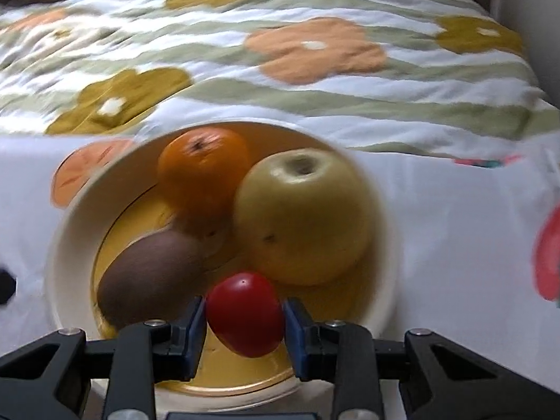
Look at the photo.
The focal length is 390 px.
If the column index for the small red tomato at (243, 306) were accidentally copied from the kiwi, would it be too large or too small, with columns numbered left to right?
too small
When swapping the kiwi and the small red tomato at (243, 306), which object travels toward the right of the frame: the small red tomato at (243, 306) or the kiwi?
the kiwi
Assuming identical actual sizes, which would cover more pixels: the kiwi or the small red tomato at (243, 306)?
the small red tomato
